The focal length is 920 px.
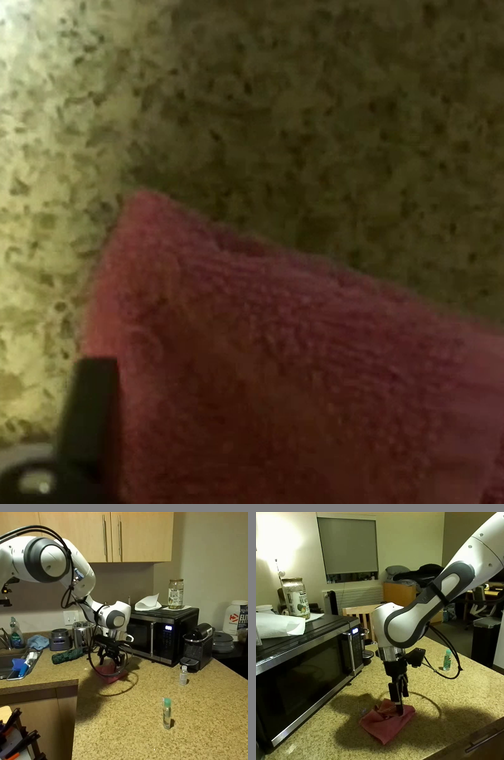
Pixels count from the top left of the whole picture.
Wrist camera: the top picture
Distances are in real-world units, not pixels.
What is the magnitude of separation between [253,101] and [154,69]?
0.080 ft

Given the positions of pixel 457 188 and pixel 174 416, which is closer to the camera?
pixel 174 416

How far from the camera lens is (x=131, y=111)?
0.211 meters

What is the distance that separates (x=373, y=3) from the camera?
0.735 feet

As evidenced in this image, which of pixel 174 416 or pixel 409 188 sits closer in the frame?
pixel 174 416

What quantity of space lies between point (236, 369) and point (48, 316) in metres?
0.046

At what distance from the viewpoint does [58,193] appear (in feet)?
0.680

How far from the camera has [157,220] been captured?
0.196 m

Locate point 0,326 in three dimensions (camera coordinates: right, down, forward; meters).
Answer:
(-0.057, 0.017, 0.205)

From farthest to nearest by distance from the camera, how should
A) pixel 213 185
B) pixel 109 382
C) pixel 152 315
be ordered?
pixel 213 185 → pixel 152 315 → pixel 109 382

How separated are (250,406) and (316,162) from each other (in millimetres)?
62

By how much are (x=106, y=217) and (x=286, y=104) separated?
0.164ft

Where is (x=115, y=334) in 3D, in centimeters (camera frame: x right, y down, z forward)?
(-3.0, 1.8, 19.7)

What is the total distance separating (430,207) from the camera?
0.230m

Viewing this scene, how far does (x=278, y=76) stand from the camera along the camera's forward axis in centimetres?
21.9

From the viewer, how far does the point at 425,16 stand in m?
0.228

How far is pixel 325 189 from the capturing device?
0.223m
